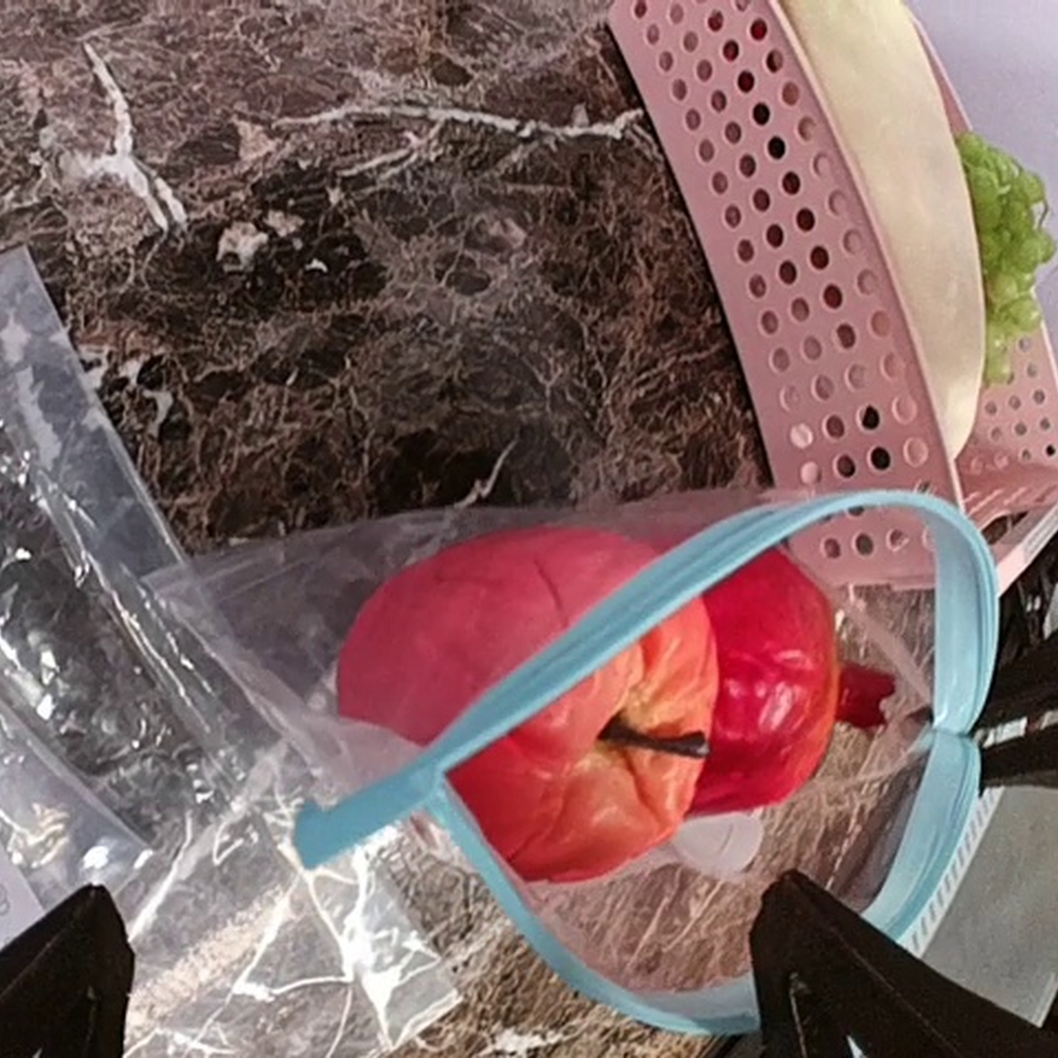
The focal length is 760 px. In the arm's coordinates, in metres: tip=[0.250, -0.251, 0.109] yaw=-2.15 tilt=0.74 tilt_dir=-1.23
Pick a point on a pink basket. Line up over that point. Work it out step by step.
Pink basket: pixel (781, 214)
Spot straight below the gripper: (257, 806)
Error right in the picture ~ 0.171 m
Error up in the picture ~ 0.187 m
Picture right, in the arm's axes = (cos(yaw), sin(yaw)) = (cos(-2.15), sin(-2.15)) = (-0.547, -0.837)
Picture up, in the arm's axes = (-sin(yaw), cos(yaw)) = (0.837, -0.547)
Move = error right * picture right + error up * picture up = 0.171 * (-0.547, -0.837) + 0.187 * (0.837, -0.547) = (0.063, -0.245) m
Target = tip + move = (0.250, -0.251) + (0.063, -0.245) = (0.313, -0.496) m
Distance to move = sqrt(0.063**2 + (-0.245)**2) = 0.253 m
Lined up already (within 0.02 m)? 0.253 >= 0.02, so no
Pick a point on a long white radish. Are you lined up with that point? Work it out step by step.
Long white radish: pixel (869, 65)
Spot straight below the gripper: (257, 806)
Error right in the picture ~ 0.171 m
Error up in the picture ~ 0.226 m
Picture right, in the arm's axes = (cos(yaw), sin(yaw)) = (cos(-2.15), sin(-2.15)) = (-0.547, -0.837)
Picture up, in the arm's axes = (-sin(yaw), cos(yaw)) = (0.837, -0.547)
Move = error right * picture right + error up * picture up = 0.171 * (-0.547, -0.837) + 0.226 * (0.837, -0.547) = (0.096, -0.267) m
Target = tip + move = (0.250, -0.251) + (0.096, -0.267) = (0.346, -0.518) m
Distance to move = sqrt(0.096**2 + (-0.267)**2) = 0.284 m
Lined up (within 0.02 m)? 0.284 >= 0.02, so no
